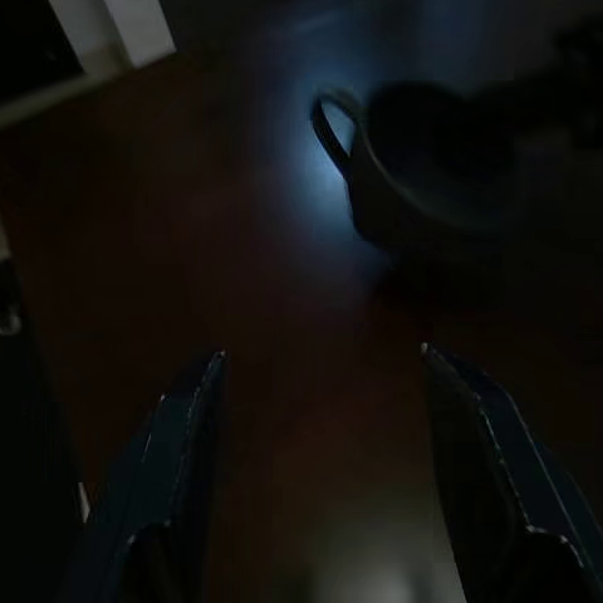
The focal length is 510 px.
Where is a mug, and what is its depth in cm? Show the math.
Position in the image: (427, 170)
Edges: (343, 176), (514, 167)
Size in the image = √((514 - 343)² + (176 - 167)²) = 171 px
Physical size ≈ 9.4 cm
Depth = focal length × physical size / size in the image = 510 × 9.4 / 171 = 28.0 cm
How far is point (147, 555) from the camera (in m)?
0.07
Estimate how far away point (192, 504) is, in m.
0.08
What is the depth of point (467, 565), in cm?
8.2
